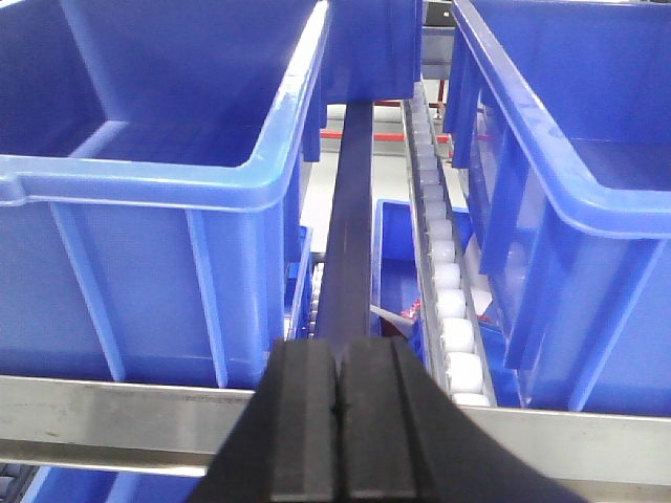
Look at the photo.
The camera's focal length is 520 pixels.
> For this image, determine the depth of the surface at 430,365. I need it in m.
About 0.388 m
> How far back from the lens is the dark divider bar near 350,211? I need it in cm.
About 49.2 cm
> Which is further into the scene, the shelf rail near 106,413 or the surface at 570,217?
The shelf rail near 106,413
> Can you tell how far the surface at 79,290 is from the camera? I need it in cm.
About 29.9 cm
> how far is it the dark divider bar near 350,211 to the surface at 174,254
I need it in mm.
About 236 mm
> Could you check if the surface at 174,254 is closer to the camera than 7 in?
No
